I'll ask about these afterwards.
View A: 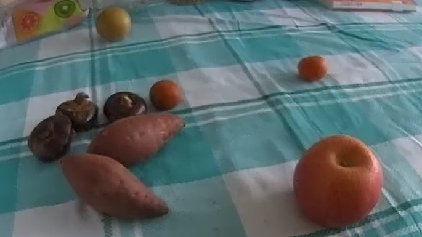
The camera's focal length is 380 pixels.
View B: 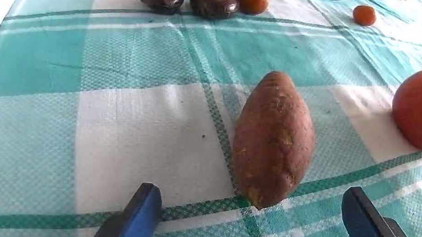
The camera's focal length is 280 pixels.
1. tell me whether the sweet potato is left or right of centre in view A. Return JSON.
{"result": "left"}
